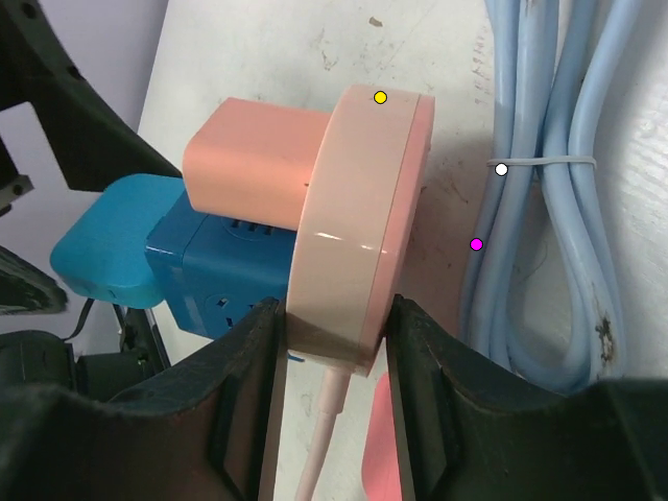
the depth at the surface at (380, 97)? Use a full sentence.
Looking through the camera, the surface at (380, 97) is about 13.4 cm away.

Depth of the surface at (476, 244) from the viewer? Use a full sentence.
The camera sees the surface at (476, 244) at a depth of 16.7 cm.

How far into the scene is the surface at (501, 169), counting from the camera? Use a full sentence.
Measured from the camera, the surface at (501, 169) is 15.7 cm away.

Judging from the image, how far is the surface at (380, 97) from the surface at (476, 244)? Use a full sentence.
Measured in 3D, the distance from the surface at (380, 97) to the surface at (476, 244) is 6.7 cm.

